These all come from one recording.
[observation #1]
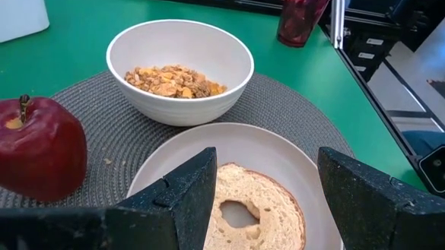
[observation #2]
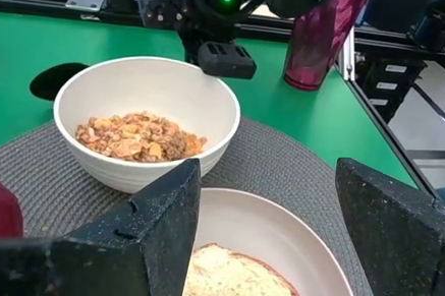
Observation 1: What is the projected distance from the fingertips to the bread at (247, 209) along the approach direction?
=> 8 cm
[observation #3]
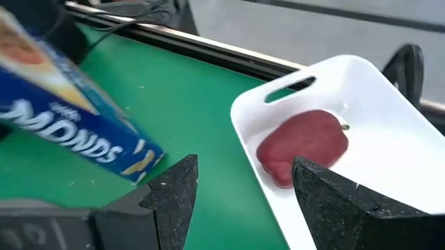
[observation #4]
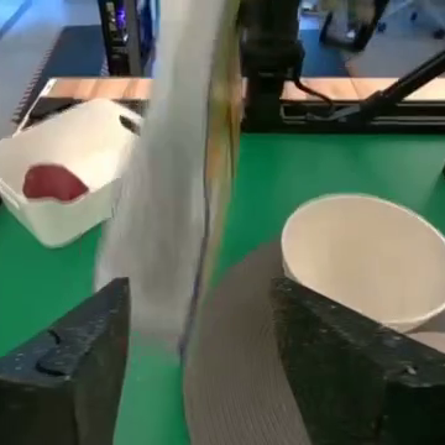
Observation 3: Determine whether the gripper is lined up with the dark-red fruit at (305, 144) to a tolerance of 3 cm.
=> nope
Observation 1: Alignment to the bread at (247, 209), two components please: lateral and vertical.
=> 1 cm to the left / 10 cm down
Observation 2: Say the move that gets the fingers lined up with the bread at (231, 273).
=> 2 cm to the left / 13 cm down
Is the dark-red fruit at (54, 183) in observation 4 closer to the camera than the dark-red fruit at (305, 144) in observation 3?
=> nope
